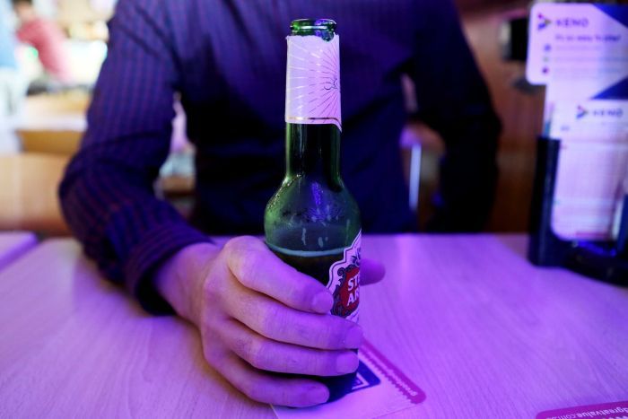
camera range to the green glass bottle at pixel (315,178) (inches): 18.7
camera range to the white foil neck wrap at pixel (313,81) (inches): 17.3
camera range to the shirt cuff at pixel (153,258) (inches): 23.2
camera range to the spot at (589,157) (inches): 25.7
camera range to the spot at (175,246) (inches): 23.2
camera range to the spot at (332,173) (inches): 18.8
